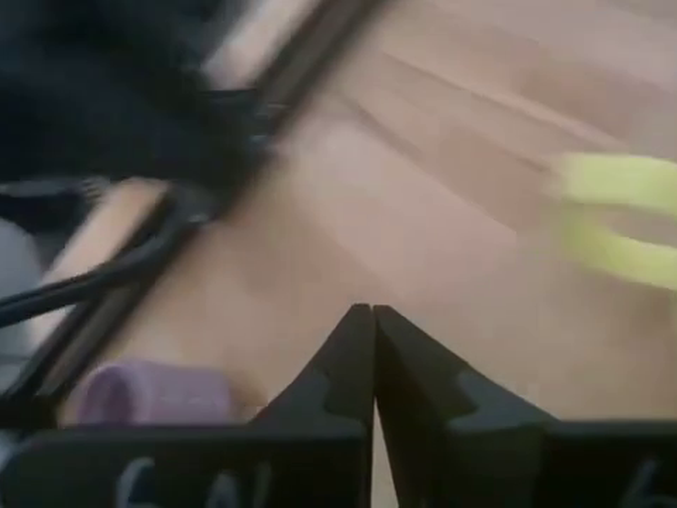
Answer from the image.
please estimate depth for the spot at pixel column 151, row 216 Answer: Maybe 54.1 cm.
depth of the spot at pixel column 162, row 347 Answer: Somewhere near 48.8 cm.
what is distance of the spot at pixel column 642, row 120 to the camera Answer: The camera is 32.3 cm from the spot at pixel column 642, row 120.
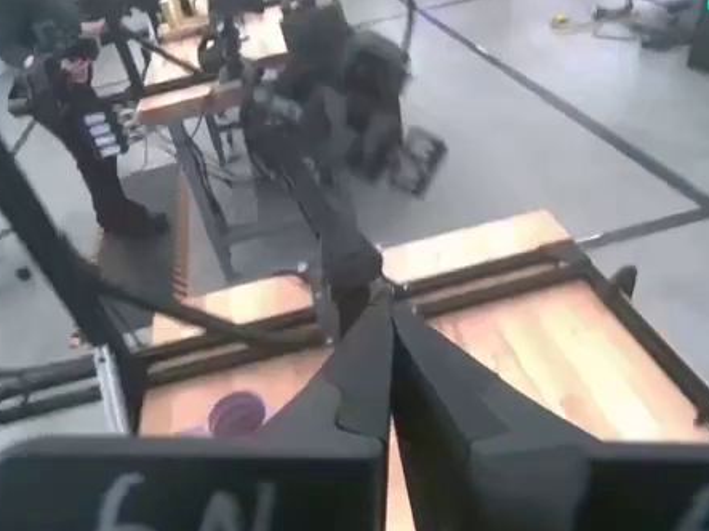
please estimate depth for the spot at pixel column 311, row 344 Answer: Maybe 81.9 cm.
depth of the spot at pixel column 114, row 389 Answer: Somewhere near 73.2 cm.
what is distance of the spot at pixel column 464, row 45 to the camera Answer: The camera is 392.5 cm from the spot at pixel column 464, row 45.
